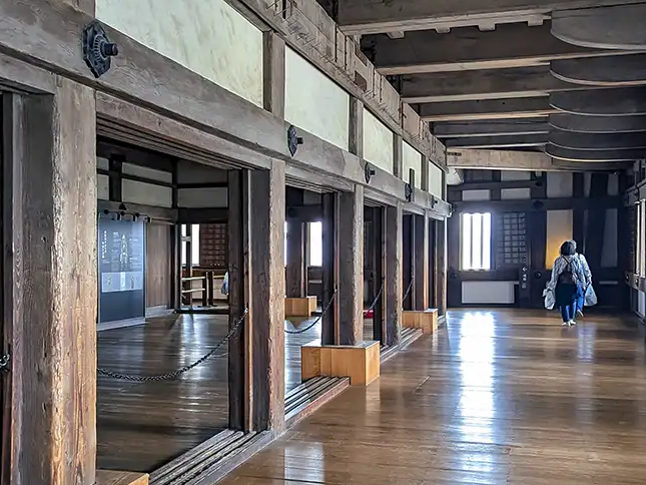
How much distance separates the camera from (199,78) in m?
4.04

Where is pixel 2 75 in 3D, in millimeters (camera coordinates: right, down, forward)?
(-954, -499, 2521)

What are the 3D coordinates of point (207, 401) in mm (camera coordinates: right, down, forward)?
(-873, 1205, 6487)

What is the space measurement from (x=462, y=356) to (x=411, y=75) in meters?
3.18

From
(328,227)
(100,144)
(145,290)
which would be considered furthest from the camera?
(145,290)

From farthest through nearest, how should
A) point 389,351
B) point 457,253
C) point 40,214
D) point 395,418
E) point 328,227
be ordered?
point 457,253
point 389,351
point 328,227
point 395,418
point 40,214

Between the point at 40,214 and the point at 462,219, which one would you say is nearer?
the point at 40,214

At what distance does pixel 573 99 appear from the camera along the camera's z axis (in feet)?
30.3

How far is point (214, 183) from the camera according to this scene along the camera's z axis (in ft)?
50.6

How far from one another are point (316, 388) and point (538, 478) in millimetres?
2629

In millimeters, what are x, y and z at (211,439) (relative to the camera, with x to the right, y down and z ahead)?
(-634, 1124, 4874)

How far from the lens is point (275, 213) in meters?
5.25

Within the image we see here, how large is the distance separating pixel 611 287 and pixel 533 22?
474 inches

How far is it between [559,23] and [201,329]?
25.4 ft

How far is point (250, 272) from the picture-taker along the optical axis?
5154 mm

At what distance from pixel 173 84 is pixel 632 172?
14.0 meters

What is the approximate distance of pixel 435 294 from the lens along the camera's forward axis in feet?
50.1

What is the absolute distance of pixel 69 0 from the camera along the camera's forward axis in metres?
2.88

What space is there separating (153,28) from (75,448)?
1766mm

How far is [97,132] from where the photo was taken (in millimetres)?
3307

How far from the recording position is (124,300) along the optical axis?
1342 cm

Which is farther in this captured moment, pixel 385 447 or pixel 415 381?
pixel 415 381

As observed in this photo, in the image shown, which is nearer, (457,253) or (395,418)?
(395,418)
